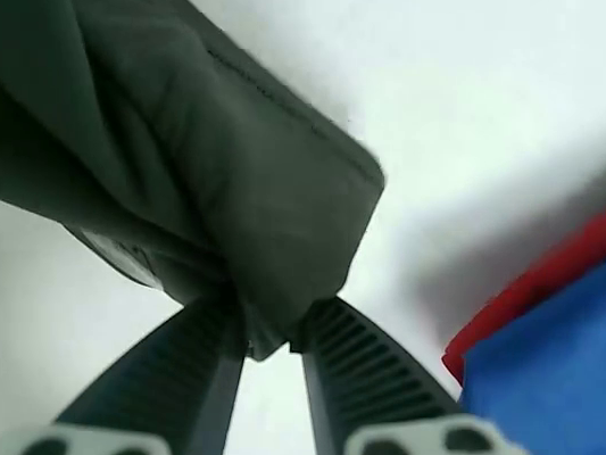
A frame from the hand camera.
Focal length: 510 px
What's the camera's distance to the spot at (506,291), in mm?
213 mm

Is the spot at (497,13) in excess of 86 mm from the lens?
yep

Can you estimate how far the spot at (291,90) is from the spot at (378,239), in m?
0.074 m

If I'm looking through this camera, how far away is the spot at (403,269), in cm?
23.2 cm

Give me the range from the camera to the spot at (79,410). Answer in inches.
3.3 in

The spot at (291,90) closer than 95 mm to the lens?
nope

